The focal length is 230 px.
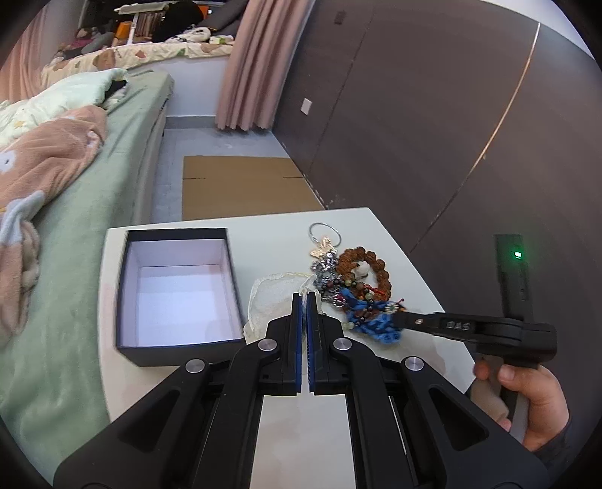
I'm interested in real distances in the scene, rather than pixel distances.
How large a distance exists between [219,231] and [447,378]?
344 millimetres

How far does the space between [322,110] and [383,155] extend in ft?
1.708

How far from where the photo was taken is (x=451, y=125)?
0.545m

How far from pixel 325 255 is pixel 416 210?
560 millimetres

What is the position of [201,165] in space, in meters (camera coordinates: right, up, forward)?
(-0.555, 0.417, 1.143)

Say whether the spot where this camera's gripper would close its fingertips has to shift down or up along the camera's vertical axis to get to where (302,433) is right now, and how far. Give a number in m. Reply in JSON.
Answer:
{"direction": "down", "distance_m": 0.142}

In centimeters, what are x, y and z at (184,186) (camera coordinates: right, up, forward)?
(-57.1, 26.9, 99.8)

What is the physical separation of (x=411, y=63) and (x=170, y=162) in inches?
49.72

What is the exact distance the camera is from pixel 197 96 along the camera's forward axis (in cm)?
127.9

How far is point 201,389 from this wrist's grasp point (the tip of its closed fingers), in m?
0.083

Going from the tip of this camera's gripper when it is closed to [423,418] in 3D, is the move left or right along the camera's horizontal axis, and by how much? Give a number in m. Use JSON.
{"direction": "right", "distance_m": 0.032}

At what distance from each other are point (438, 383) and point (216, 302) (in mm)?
220

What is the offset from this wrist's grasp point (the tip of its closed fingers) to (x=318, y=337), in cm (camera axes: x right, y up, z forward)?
(0.6, -0.1, -4.8)

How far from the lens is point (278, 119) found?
62.17 inches

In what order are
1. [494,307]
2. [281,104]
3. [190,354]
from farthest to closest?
[281,104], [494,307], [190,354]

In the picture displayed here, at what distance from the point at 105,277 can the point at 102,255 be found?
0.112 feet

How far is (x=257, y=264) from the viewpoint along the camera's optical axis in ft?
0.915

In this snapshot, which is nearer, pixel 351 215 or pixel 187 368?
pixel 187 368

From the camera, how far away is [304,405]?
17.9 centimetres

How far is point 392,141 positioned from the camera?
76.7 cm

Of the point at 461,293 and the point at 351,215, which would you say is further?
the point at 461,293

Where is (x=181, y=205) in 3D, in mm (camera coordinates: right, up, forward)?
(-529, 158, 909)

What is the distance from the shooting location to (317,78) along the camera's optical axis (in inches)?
43.23

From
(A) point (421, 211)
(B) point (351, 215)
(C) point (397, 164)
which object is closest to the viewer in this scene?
(B) point (351, 215)

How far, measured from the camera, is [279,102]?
1538mm

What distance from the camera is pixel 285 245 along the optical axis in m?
0.313
